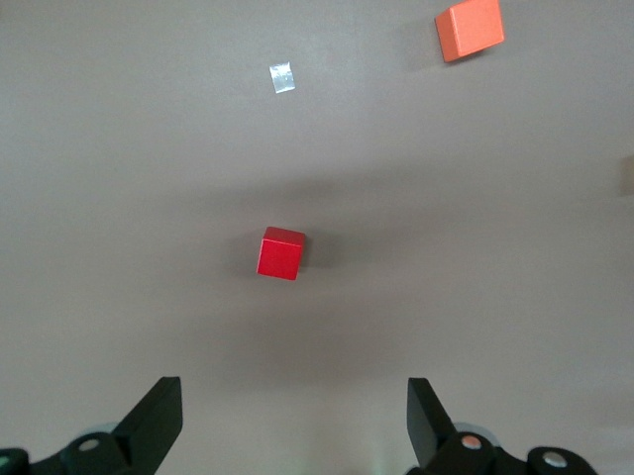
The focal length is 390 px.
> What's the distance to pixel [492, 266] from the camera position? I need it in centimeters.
about 52.9 cm
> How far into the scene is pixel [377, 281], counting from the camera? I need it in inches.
about 21.0 in
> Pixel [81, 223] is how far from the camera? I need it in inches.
about 19.5 in
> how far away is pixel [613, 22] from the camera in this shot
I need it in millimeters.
about 436 mm
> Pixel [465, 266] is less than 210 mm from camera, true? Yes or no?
no
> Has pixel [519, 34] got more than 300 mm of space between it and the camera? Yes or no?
yes
